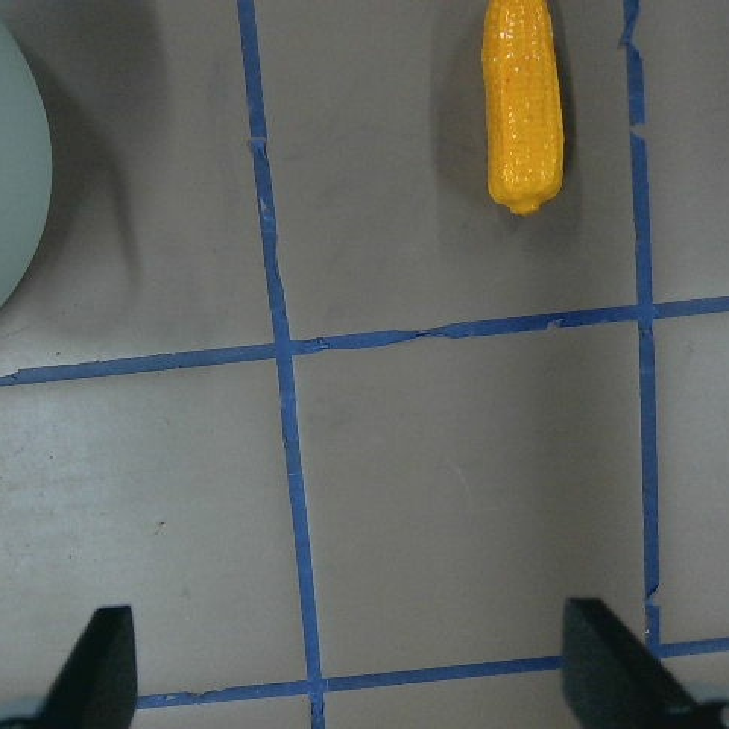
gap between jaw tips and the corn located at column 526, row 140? around 32.5 cm
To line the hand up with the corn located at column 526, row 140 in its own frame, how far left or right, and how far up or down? right by 12.0 cm / up by 16.3 cm
